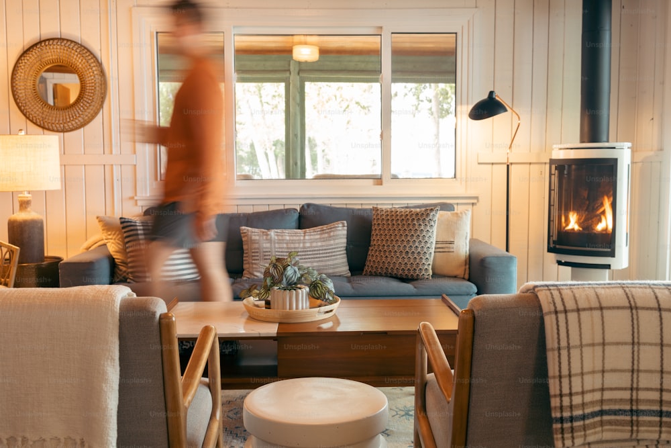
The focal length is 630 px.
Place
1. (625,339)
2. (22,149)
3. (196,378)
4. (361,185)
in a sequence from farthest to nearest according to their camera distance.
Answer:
1. (361,185)
2. (22,149)
3. (196,378)
4. (625,339)

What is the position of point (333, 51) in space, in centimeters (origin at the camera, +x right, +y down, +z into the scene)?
(-1, -132, 480)

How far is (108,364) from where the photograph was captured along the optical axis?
141 centimetres

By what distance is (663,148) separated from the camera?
4387mm

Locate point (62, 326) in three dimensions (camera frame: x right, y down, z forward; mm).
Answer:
(-611, 230, 1402)

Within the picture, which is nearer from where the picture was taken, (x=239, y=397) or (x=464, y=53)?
(x=239, y=397)

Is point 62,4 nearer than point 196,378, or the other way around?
point 196,378

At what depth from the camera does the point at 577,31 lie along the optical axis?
4695 millimetres

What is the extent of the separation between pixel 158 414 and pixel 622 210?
355 centimetres

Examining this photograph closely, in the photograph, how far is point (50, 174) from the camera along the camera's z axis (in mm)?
4133

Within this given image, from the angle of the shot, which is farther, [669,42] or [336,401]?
[669,42]

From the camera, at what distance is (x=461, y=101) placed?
4.71 metres

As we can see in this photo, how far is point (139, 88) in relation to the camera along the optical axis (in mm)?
4633

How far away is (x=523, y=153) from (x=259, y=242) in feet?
6.97

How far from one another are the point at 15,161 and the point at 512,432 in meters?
3.63

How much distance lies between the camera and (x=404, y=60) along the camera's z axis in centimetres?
478

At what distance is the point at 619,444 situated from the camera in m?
1.53

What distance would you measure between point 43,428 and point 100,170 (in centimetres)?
350

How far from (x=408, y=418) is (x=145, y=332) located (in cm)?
167

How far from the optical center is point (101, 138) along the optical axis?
15.2ft

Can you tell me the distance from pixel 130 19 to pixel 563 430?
4.23 m

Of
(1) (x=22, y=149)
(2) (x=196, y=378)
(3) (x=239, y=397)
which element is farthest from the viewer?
(1) (x=22, y=149)

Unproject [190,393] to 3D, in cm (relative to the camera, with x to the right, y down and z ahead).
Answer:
(-39, 46, 168)
